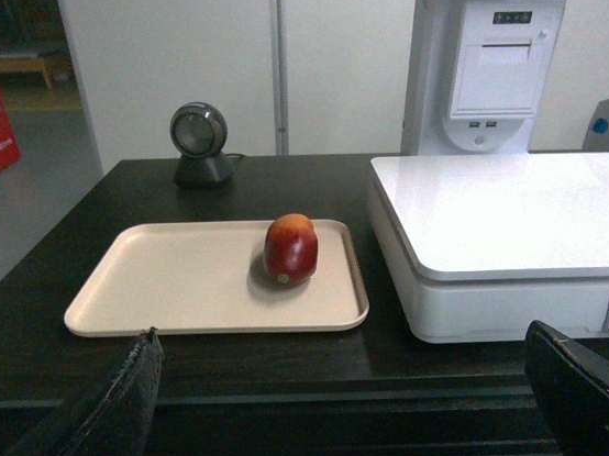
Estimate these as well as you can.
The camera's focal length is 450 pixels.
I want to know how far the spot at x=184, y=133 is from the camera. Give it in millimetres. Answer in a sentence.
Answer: Seen from the camera, the spot at x=184, y=133 lies at a depth of 725 mm.
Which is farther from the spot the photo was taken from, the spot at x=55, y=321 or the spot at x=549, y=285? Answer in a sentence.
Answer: Out of the spot at x=55, y=321 and the spot at x=549, y=285, the one further from the camera is the spot at x=55, y=321.
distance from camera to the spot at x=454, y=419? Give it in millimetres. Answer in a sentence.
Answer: The scene depth at the spot at x=454, y=419 is 379 mm.
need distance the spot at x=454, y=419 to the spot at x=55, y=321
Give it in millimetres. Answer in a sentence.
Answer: The straight-line distance between the spot at x=454, y=419 and the spot at x=55, y=321 is 396 mm.
